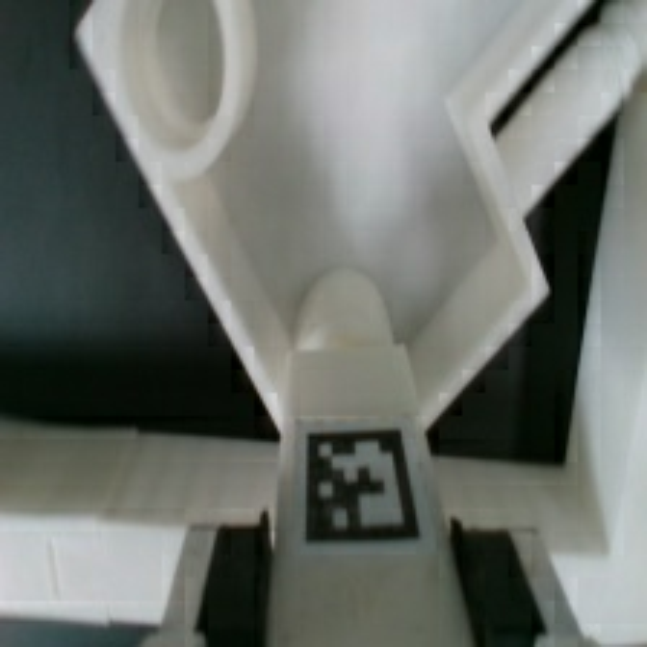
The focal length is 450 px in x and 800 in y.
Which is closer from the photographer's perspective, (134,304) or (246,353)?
(246,353)

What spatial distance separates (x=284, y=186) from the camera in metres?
0.141

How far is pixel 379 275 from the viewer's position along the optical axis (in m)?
0.146

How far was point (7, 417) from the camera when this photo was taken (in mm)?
163

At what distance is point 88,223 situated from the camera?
0.148m

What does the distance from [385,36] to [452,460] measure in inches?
3.34

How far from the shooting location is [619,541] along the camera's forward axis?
0.134 meters

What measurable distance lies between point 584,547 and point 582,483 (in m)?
0.018

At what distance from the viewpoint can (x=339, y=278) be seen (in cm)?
14.5

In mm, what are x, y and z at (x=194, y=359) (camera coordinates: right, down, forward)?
(-46, 8, 157)

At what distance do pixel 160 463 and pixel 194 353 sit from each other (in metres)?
0.023

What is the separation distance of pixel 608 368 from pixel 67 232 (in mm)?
172

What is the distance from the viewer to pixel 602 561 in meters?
0.136

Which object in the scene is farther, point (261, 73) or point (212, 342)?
point (212, 342)

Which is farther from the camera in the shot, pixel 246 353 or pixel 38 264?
pixel 38 264

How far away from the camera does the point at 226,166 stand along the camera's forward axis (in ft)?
0.459

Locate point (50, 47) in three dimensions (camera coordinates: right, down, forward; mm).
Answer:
(-83, -46, 137)

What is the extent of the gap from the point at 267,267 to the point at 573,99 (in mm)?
92

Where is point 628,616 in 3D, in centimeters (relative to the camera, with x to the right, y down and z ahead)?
(9.2, 5.2, 14.0)

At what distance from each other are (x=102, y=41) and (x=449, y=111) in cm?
9.4

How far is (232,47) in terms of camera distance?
0.110 m
